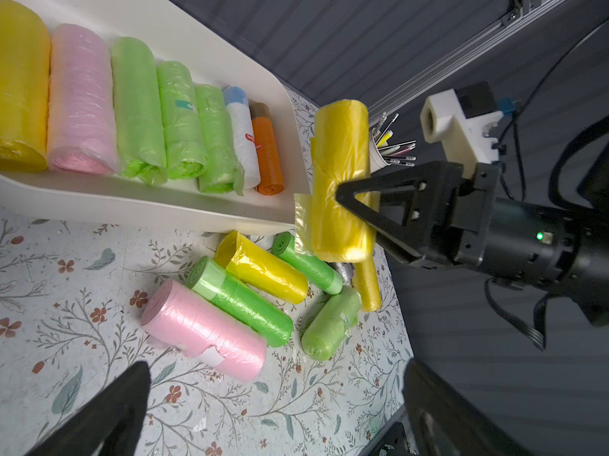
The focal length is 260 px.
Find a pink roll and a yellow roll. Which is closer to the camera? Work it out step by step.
Pink roll: at (185, 322), depth: about 24.0 cm
Yellow roll: at (253, 265), depth: about 32.1 cm
Depths: 24.0 < 32.1
Answer: pink roll
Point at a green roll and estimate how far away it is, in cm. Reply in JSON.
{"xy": [210, 281], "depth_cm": 27.9}
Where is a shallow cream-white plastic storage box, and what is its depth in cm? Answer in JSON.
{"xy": [43, 195], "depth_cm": 17.6}
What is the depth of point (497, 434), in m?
0.062
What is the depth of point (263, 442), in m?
0.308
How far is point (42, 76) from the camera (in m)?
0.220
